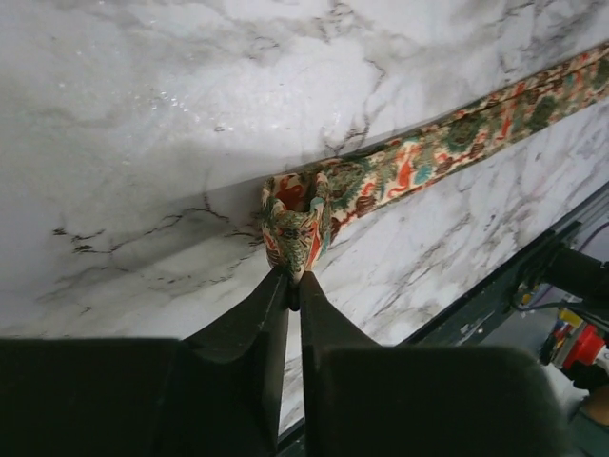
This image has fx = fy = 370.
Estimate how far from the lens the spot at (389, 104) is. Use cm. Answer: About 19.9 cm
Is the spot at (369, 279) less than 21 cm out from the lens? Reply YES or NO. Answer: NO
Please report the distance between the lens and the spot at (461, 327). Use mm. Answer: About 463 mm
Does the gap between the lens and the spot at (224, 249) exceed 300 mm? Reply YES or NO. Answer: NO
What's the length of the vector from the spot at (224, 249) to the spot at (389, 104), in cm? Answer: About 11.6 cm
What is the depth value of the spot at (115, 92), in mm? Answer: About 117 mm
